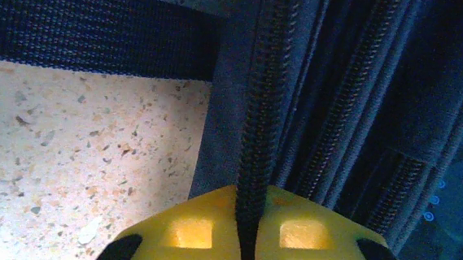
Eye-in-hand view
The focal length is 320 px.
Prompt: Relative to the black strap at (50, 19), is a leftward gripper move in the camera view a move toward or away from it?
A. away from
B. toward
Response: B

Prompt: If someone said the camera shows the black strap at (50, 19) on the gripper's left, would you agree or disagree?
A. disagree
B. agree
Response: B

